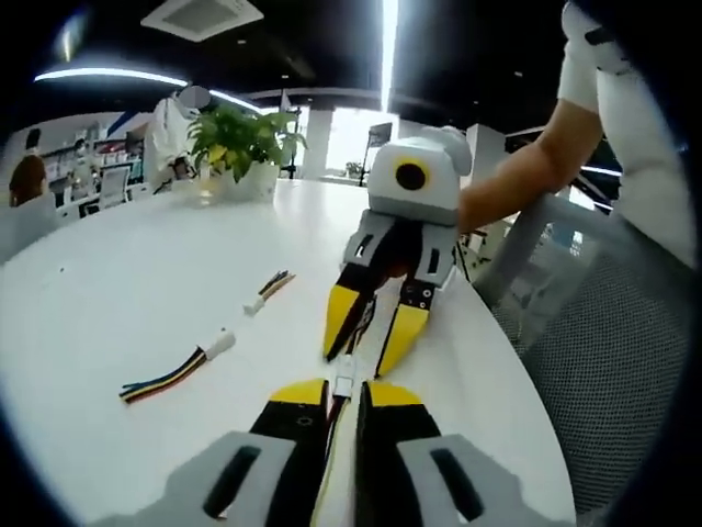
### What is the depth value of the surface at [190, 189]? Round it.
56 centimeters

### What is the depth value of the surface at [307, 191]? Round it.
97 centimeters

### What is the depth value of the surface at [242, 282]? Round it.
22 centimeters

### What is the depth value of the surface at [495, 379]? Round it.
14 centimeters

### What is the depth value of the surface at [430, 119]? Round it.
420 centimeters

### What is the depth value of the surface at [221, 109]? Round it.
50 centimeters

